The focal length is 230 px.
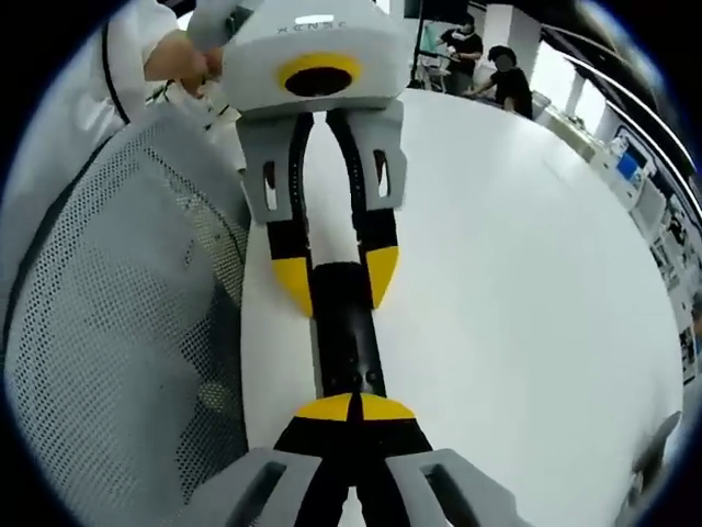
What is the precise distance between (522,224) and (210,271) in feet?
1.21

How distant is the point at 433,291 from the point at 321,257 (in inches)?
3.73

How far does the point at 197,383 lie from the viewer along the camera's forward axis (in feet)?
0.53

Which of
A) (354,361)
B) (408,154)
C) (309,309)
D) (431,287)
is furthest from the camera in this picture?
(408,154)

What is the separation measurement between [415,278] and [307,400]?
12.1cm

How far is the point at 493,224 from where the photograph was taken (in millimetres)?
215

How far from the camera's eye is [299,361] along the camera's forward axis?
0.484 feet

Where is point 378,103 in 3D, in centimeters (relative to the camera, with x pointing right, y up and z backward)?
(1.3, 8.8, -8.9)

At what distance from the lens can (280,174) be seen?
11.1 centimetres

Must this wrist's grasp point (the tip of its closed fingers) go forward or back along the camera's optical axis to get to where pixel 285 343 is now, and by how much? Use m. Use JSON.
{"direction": "forward", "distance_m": 0.026}

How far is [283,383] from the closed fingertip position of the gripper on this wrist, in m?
0.06

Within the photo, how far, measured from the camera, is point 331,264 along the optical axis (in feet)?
0.56

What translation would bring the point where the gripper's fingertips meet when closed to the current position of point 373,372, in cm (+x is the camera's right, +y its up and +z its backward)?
(0.2, 0.0, -0.5)

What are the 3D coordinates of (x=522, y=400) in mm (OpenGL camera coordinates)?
(132, -92, -125)

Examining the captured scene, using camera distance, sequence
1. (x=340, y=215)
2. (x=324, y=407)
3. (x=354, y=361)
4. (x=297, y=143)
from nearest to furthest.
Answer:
(x=324, y=407) < (x=297, y=143) < (x=354, y=361) < (x=340, y=215)

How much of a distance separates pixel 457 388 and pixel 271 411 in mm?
127

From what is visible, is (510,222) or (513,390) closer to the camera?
(513,390)

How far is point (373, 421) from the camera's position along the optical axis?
0.08 m

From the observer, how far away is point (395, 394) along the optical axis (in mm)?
136

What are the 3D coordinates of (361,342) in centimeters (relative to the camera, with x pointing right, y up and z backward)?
(0.6, -3.8, -14.1)

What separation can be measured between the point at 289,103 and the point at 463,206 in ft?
0.70

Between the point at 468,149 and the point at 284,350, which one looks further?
the point at 468,149

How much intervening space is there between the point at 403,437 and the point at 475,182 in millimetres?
302

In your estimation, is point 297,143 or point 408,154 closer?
point 297,143

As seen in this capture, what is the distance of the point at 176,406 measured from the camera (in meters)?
0.12

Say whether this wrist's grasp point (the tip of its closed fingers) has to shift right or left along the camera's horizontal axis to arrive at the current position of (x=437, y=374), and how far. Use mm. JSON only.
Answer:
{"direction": "right", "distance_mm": 47}

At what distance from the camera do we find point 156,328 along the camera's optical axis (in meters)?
0.15
